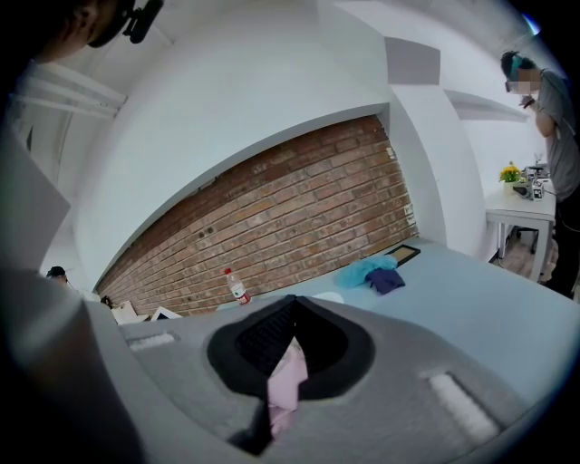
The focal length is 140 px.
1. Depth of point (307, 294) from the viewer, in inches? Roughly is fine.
Approximately 23 inches.
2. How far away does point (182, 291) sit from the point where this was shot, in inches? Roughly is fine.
Looks like 31 inches.
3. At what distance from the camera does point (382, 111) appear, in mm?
Around 483 millimeters.
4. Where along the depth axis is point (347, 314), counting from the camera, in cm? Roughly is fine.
About 7 centimeters.
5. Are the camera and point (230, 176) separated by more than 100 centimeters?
nope
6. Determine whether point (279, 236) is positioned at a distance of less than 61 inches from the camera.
yep
